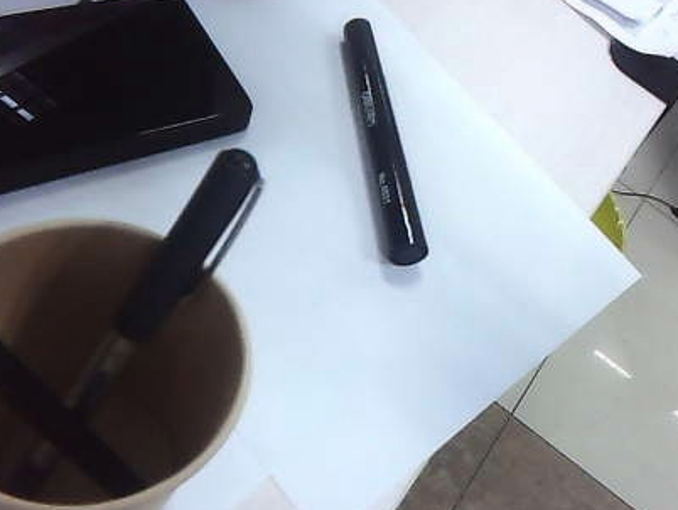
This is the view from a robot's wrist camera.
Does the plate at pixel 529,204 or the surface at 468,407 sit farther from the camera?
plate not visible

What is the depth value of the surface at 134,68?
34.0 centimetres

Give the pixel coordinates of a marker.
383,137

Find the depth of the surface at 5,284.
19.9 centimetres

